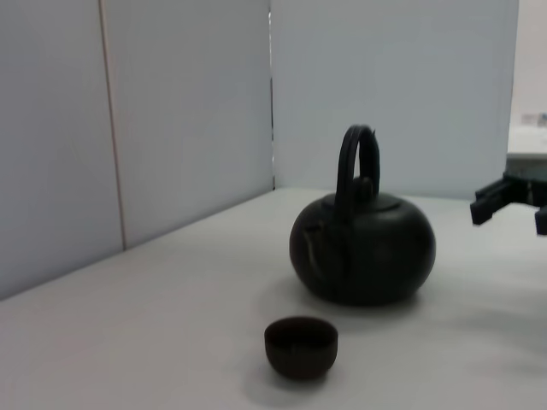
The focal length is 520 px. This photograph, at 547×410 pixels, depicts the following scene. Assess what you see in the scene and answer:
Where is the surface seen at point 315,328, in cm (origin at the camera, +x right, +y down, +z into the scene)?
(3.5, 8.8, 37.7)

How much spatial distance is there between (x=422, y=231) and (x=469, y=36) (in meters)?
0.471

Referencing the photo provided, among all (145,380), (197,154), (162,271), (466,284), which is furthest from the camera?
(197,154)

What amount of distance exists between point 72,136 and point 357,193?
0.314 metres

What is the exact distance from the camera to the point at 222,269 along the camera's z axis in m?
0.574

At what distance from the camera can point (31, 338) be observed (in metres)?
0.433

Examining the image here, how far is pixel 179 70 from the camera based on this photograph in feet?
2.343

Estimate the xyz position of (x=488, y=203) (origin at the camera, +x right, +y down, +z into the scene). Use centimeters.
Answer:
(17.5, -0.3, 41.7)

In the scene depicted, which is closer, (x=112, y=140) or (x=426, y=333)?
(x=426, y=333)

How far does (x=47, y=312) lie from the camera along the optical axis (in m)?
0.482

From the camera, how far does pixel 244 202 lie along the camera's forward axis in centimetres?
89.3

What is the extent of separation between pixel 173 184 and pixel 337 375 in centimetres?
43.4

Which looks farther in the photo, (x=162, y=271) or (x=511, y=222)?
(x=511, y=222)

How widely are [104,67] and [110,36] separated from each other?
0.037m

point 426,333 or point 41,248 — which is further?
point 41,248

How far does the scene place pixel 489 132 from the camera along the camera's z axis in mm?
815

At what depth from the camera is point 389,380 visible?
352 mm

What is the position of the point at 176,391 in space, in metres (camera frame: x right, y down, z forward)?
(-0.061, 0.123, 0.350)

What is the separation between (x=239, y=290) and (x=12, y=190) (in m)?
0.241

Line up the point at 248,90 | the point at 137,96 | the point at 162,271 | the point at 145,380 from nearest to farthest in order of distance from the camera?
the point at 145,380 < the point at 162,271 < the point at 137,96 < the point at 248,90

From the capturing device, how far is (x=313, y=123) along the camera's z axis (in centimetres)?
94.5

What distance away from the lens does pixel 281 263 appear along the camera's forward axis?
58.5 centimetres

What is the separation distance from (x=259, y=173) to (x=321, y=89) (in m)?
0.186
